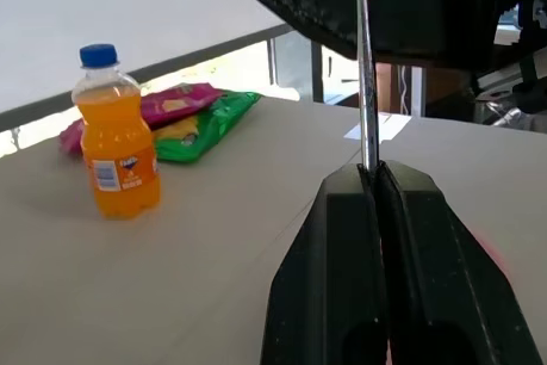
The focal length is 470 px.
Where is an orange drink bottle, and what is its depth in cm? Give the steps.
Location: (116, 149)
Edge pixels: (100, 44), (130, 217)
Span in the image = √((130 − 100)² + (217 − 44)²) = 176 px
True span ≈ 16.4 cm
Depth = focal length × true span / span in the image = 470 × 16.4 / 176 = 43.8 cm
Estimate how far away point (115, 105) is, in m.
0.41
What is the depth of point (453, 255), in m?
0.07
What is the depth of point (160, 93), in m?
0.66
